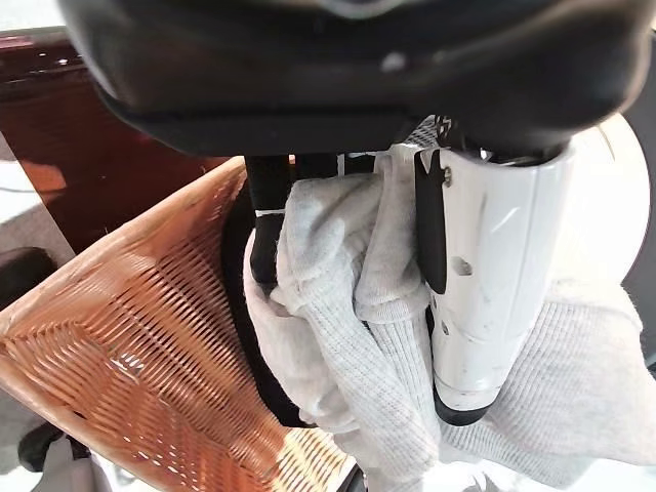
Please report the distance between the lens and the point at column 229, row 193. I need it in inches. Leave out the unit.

10.1

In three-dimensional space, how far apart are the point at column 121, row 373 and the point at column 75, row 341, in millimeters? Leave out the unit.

43

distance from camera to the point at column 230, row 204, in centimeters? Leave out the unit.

27.2

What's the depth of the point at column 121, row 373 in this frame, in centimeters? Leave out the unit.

25.1

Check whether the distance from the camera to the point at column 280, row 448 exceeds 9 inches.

Yes.

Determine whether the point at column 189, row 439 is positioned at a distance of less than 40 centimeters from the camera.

Yes.

